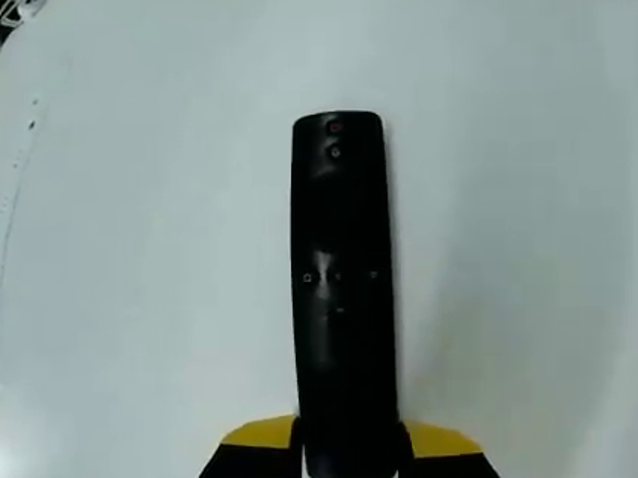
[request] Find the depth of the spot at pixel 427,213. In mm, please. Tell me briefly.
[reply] Somewhere near 123 mm.
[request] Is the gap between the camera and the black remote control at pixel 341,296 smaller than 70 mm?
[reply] no
